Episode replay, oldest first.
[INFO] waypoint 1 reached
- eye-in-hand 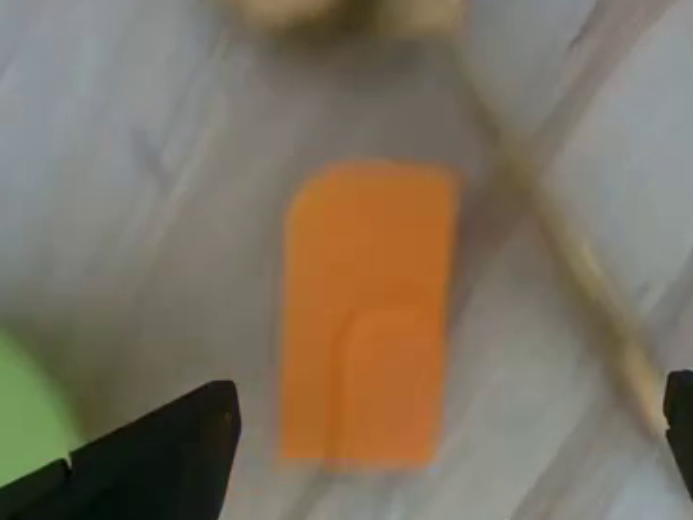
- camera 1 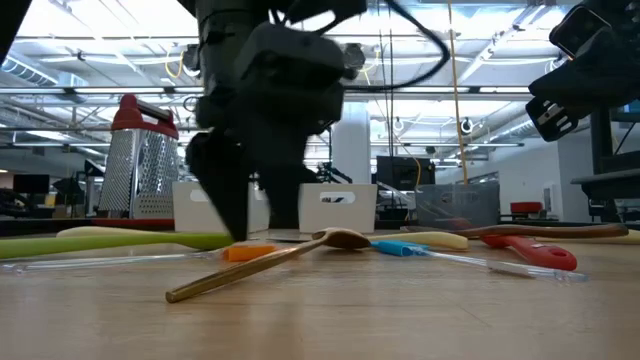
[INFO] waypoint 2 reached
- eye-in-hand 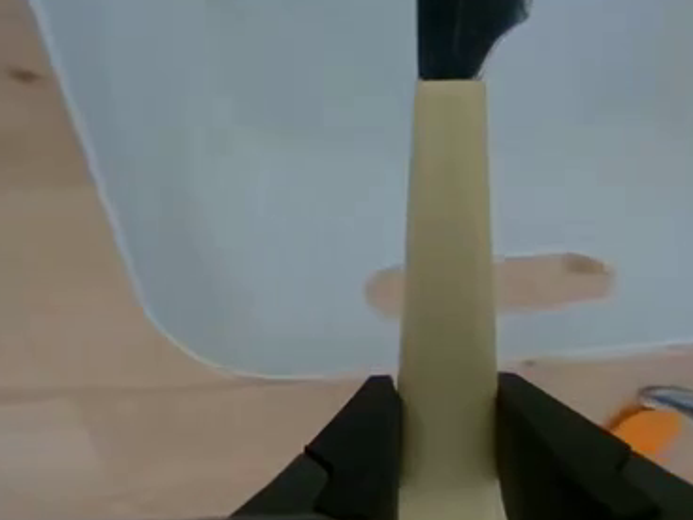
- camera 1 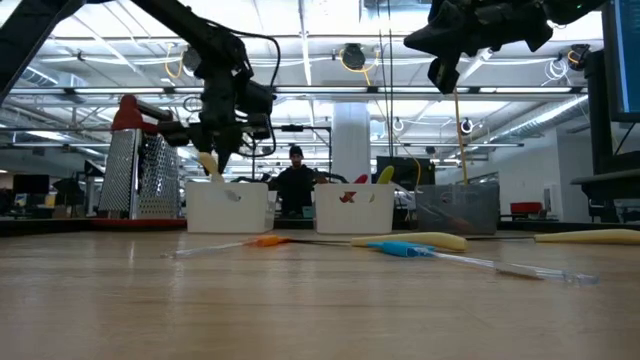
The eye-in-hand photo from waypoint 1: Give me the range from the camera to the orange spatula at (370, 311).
Around 4.6 inches
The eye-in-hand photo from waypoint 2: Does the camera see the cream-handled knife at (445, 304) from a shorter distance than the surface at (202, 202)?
Yes
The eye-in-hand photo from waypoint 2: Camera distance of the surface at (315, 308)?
Around 9.0 inches
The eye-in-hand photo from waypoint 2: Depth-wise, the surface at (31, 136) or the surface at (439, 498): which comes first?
The surface at (439, 498)
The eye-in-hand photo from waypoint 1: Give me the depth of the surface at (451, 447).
Around 5.1 inches
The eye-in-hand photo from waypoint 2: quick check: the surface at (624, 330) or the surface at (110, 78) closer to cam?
The surface at (110, 78)
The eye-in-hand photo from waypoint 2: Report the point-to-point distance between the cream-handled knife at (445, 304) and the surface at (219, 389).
Around 7.2 inches
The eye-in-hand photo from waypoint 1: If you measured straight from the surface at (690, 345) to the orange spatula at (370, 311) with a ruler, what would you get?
Around 3.0 inches
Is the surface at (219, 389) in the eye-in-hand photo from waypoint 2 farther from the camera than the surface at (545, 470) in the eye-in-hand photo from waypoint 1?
Yes
